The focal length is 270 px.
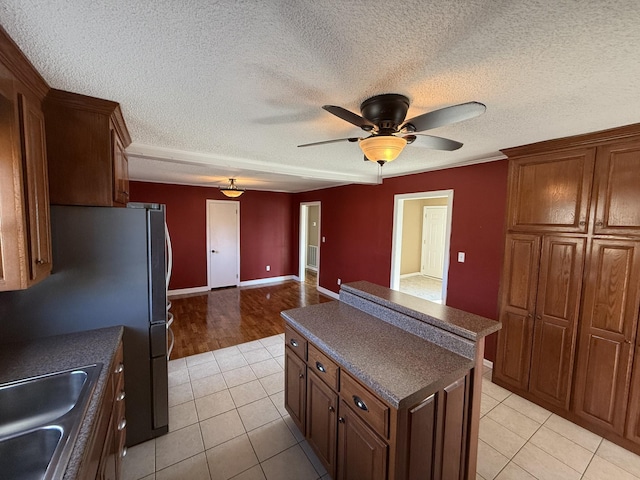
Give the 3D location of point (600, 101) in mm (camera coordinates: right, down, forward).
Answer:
(1572, -776, 1485)

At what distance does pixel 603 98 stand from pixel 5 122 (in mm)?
2908

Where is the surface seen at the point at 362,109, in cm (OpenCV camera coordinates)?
(24, -75, 152)

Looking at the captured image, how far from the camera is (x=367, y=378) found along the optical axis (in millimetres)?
1237

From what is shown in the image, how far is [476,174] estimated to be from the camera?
9.97 feet

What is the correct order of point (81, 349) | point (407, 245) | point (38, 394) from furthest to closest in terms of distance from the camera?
point (407, 245) > point (81, 349) > point (38, 394)

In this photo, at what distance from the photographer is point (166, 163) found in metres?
3.24

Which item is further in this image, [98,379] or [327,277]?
[327,277]

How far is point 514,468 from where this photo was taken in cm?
176

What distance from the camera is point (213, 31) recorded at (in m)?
0.99

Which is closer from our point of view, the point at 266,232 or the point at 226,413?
the point at 226,413

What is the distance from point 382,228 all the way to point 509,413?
109 inches

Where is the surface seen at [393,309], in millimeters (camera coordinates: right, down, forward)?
(510, 482, 1838)

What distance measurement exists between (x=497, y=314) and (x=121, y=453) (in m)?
3.14

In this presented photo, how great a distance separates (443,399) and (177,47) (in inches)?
77.1

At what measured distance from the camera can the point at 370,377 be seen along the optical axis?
123 centimetres

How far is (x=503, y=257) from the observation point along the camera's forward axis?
8.34 feet

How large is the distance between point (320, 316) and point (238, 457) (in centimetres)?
108

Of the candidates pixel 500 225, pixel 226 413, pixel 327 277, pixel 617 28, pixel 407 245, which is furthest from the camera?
pixel 407 245

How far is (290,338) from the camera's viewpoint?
195 centimetres

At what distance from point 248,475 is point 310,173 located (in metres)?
3.14

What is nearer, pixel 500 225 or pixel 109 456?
pixel 109 456

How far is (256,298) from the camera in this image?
17.5 feet
